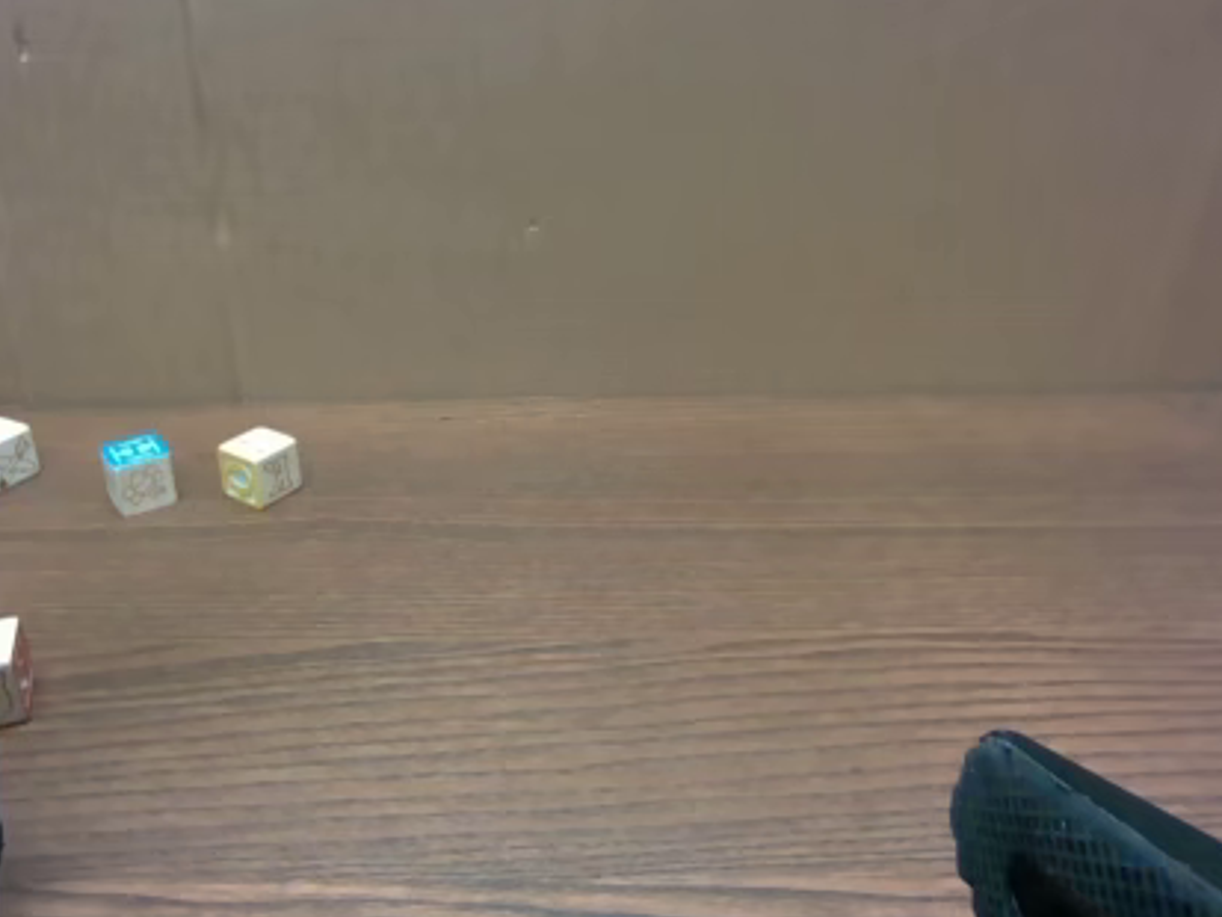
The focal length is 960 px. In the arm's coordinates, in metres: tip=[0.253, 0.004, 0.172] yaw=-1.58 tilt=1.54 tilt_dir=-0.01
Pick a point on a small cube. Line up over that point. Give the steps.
Small cube: at (258, 462)
Going straight down, the gripper lands: below the picture
Error right in the picture ≈ -0.129 m
Error up in the picture ≈ 0.370 m
Picture right, in the arm's axes = (cos(yaw), sin(yaw)) = (cos(-1.58), sin(-1.58)) = (-0.009, -1.000)
Picture up, in the arm's axes = (-sin(yaw), cos(yaw)) = (1.000, -0.009)
Move = error right · picture right + error up · picture up = -0.129 · (-0.009, -1.000) + 0.370 · (1.000, -0.009) = (0.371, 0.126) m
Target = tip + move = (0.253, 0.004) + (0.371, 0.126) = (0.624, 0.130) m
Length of the move = √(0.371² + 0.126²) = 0.392 m
Lined up already (within 0.02 m)? 0.392 ≥ 0.02, so no
